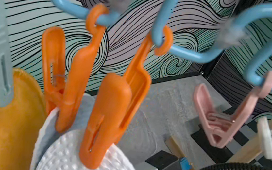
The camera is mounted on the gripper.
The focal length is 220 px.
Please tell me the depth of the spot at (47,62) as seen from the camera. around 116mm
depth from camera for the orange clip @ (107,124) around 95mm
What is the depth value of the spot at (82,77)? around 110mm
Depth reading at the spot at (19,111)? around 140mm
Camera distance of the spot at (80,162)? around 120mm
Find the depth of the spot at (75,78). around 109mm
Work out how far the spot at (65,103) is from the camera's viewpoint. around 117mm
